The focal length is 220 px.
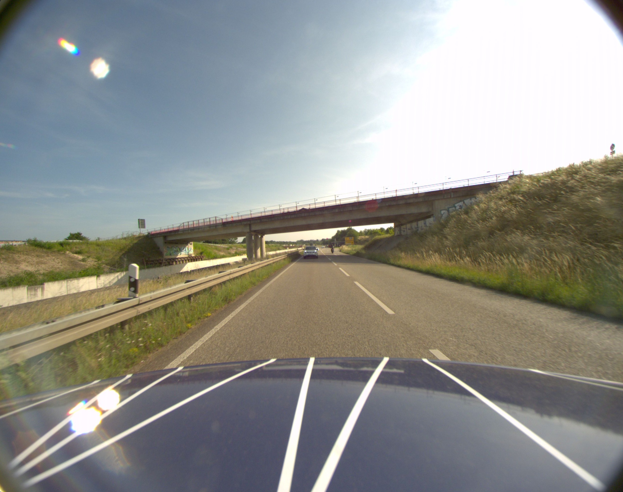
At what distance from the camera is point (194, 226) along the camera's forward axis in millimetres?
50012

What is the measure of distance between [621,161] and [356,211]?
21.9 m

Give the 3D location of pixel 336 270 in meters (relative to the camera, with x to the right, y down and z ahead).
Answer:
(1.50, 1.43, 14.02)

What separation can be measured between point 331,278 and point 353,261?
10931 millimetres

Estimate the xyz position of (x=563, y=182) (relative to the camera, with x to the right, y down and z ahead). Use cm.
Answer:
(1486, -389, 1297)

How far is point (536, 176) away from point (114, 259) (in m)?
67.0

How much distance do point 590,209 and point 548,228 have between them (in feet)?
5.02

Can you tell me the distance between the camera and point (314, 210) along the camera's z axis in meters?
35.2

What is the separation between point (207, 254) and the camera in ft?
259

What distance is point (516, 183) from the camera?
62.7ft

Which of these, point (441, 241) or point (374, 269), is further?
point (441, 241)

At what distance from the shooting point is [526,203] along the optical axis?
1409 centimetres

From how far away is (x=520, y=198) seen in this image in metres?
15.3

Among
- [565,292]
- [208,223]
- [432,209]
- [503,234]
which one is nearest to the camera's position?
[565,292]

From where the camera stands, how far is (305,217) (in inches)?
1389

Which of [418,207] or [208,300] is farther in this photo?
[418,207]

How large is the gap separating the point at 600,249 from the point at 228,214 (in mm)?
45491

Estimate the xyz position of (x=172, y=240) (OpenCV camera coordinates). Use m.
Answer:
(-38.80, -2.31, 60.51)

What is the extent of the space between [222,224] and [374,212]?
30.0 m

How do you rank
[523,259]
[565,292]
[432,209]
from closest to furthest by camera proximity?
[565,292], [523,259], [432,209]

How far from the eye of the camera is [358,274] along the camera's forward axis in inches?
472

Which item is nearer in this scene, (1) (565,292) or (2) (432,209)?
(1) (565,292)

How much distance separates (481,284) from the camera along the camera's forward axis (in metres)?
7.56
